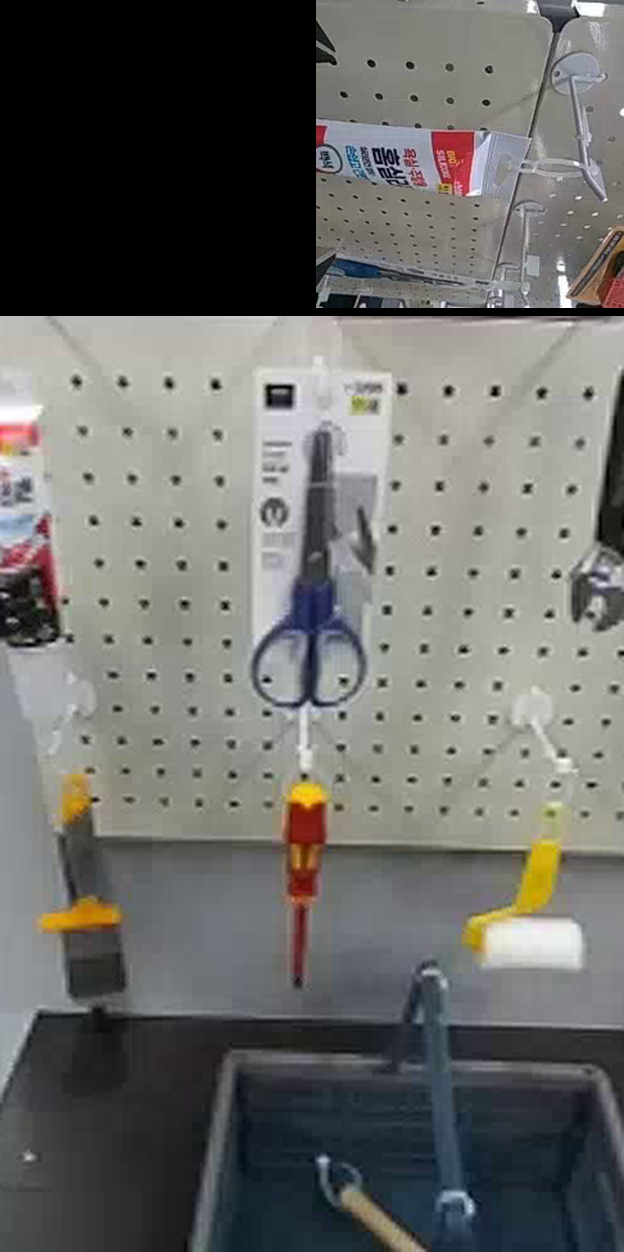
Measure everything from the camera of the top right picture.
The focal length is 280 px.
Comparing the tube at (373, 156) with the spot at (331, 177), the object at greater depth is the spot at (331, 177).
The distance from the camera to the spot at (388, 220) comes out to 36.3 cm.
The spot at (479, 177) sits 13.9 cm from the camera.
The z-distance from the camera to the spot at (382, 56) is 19.8 cm.
